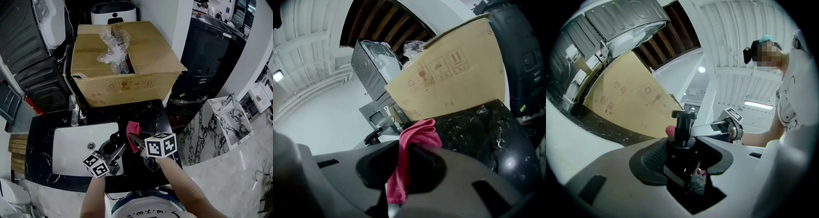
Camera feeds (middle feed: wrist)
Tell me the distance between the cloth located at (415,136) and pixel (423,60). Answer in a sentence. From the cloth located at (415,136) to pixel (423,60) it is 8.9in.
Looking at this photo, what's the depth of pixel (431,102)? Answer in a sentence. Along the camera's viewing axis, pixel (431,102) is 11.6in out.
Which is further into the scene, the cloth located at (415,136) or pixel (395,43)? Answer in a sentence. Measured from the camera, the farther of the cloth located at (415,136) and pixel (395,43) is pixel (395,43).
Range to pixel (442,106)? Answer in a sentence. The range from the camera to pixel (442,106) is 11.2in.
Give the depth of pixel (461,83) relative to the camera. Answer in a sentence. From where the picture was taken, pixel (461,83) is about 7.8in away.
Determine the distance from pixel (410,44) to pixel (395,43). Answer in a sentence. The 3D distance between pixel (410,44) and pixel (395,43) comes to 63.1in.
